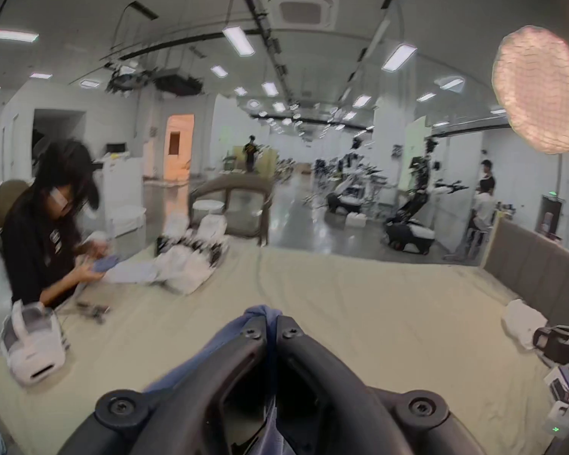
Operator: Quick one: depth of point column 169, row 153 in m?
Robot: 6.43 m
Operator: Find the distance between point column 337, row 211 and the camera. Answer in m.
Robot: 4.11 m
Operator: How much distance lies between point column 397, row 125 and point column 411, row 94, point to point in m?
Robot: 1.10 m
Operator: Of the two, point column 397, row 125 and point column 179, row 290, which one is farther back?
Robot: Point column 397, row 125
Operator: What is the distance between the camera and point column 171, row 74 in m?
Robot: 4.56 m
Operator: Quick one: point column 411, row 94 or point column 158, row 172, which is farther out from the camera?
Robot: Point column 158, row 172
